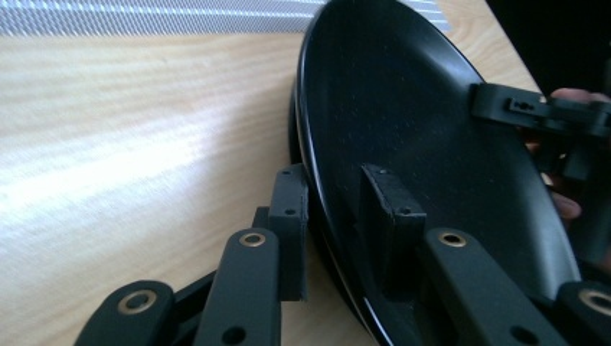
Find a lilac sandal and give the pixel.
not in frame

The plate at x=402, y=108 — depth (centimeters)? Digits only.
18.3

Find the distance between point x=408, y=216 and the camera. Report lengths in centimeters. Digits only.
7.3

